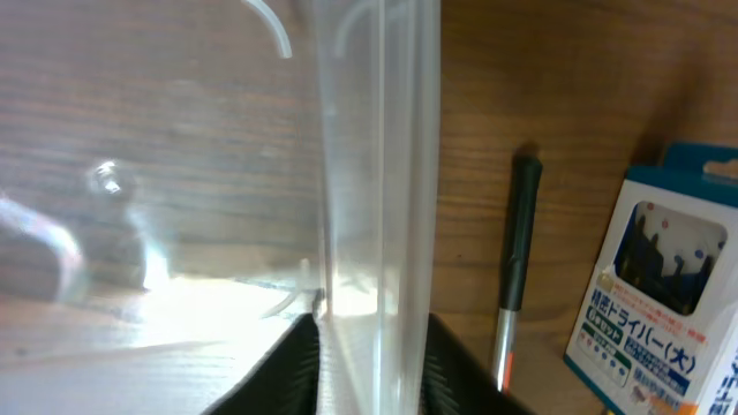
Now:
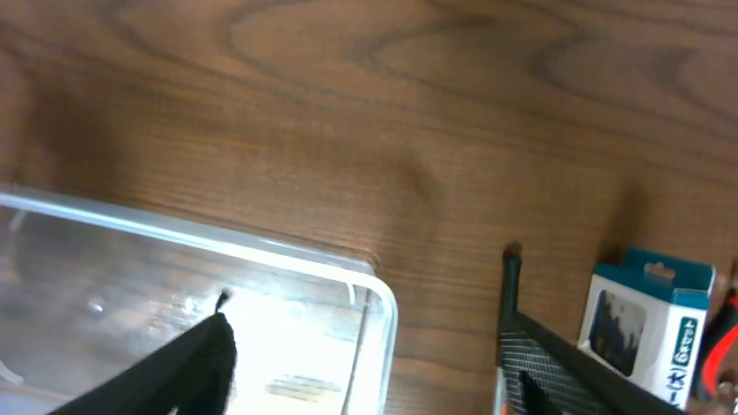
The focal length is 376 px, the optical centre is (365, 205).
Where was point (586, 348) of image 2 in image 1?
[609, 275]
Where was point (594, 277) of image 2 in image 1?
[626, 184]
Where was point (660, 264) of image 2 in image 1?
[733, 162]
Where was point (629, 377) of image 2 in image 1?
[686, 317]
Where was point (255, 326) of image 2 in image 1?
[160, 283]
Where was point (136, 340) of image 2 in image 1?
out of view
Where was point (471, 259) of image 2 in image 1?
[468, 168]
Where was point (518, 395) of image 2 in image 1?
on the gripper
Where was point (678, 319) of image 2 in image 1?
out of view
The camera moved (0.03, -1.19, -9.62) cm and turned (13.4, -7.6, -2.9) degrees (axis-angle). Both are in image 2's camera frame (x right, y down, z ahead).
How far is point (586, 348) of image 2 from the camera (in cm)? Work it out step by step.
In image 1: (609, 275)
Lens distortion: small
Corrected for the turn = (609, 275) rotated by (-13.4, 7.6, 2.9) degrees = (706, 403)
Parallax in x = 706 − 586 = 120 px
Pixels from centre = 706 − 365 = 341 px
Depth = (focal length × move right − pixels from centre × move ahead) ÷ parallax = (376 × 0.03 − 341 × (-9.62)) ÷ 120 = (11.28 − (-3280.42)) ÷ 120 = 3291.7 ÷ 120 = 27.4 cm
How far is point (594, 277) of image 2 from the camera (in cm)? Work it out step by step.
In image 1: (626, 184)
Lens distortion: small
Corrected for the turn = (626, 184) rotated by (-13.4, 7.6, 2.9) degrees = (713, 292)
Parallax in x = 713 − 594 = 119 px
Pixels from centre = 713 − 365 = 348 px
Depth = (focal length × move right − pixels from centre × move ahead) ÷ parallax = (376 × 0.03 − 348 × (-9.62)) ÷ 119 = (11.28 − (-3347.76)) ÷ 119 = 3359.04 ÷ 119 = 28.2 cm
